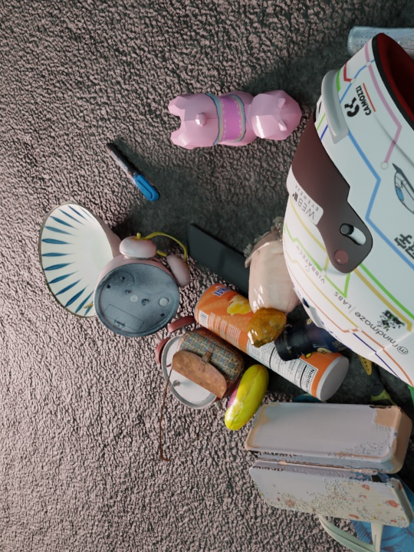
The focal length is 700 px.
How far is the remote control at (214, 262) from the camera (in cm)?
96.3
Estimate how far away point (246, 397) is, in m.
0.92
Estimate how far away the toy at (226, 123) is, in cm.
84.9
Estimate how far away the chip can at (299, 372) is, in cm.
91.4
